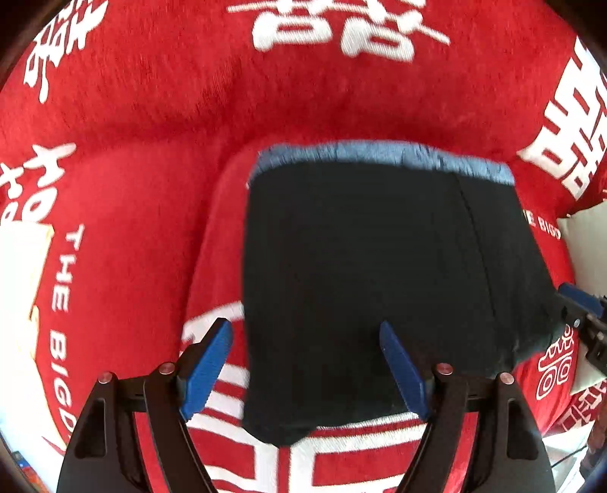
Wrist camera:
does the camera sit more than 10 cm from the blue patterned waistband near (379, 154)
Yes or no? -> yes
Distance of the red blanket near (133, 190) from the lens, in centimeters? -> 21.0 cm
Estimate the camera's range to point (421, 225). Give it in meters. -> 0.140 m
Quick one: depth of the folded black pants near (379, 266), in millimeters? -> 130 mm
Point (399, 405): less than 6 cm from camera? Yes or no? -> no
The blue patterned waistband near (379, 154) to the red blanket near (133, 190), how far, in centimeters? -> 26.1 cm
